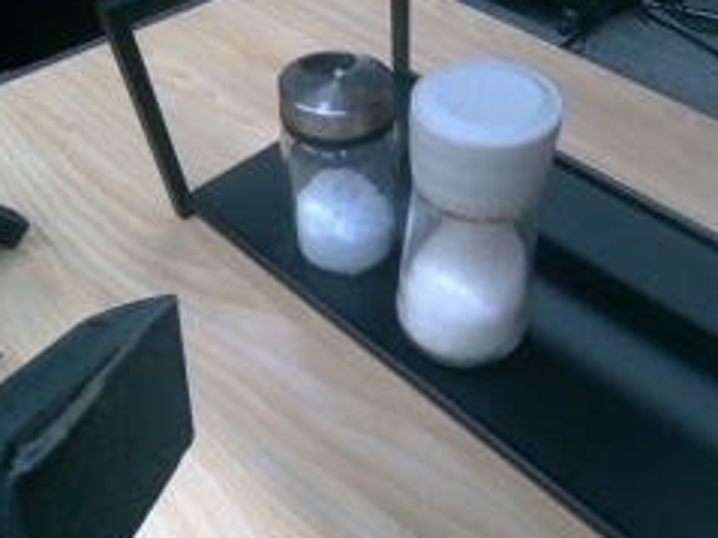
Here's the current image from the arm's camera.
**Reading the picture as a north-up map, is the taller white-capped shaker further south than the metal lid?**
yes

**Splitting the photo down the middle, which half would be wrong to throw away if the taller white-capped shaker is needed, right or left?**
right

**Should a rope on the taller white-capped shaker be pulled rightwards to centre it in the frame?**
no

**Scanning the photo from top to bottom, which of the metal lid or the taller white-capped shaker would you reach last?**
the taller white-capped shaker

